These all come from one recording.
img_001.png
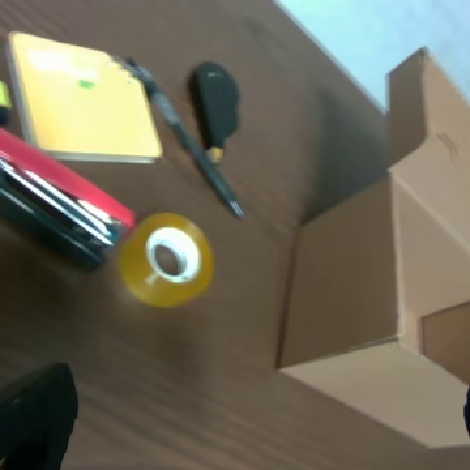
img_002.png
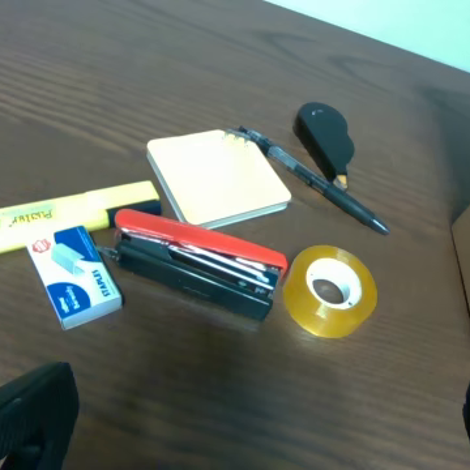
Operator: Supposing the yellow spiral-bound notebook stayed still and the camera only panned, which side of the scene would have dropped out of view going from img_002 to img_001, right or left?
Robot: left
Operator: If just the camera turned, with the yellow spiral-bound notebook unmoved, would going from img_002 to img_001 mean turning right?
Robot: yes
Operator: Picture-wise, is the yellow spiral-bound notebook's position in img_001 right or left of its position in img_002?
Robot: left
